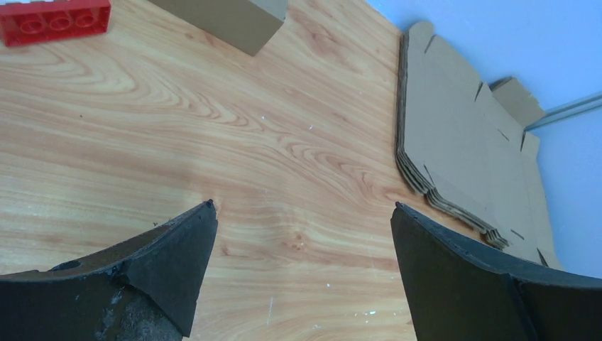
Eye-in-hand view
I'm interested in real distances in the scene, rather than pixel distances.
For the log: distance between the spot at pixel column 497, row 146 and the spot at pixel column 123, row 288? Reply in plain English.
Somewhere around 78.3 cm.
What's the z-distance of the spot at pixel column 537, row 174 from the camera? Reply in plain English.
Roughly 78.1 cm.
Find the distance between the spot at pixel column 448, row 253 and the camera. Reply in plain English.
Somewhere near 9.1 cm.
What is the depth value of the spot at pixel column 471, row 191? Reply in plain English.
The camera is 54.0 cm from the spot at pixel column 471, row 191.
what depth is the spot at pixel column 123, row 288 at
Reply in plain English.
7.2 cm or so.
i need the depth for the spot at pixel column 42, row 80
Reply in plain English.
Maybe 20.8 cm.
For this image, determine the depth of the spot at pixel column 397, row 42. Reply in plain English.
The depth is 55.8 cm.
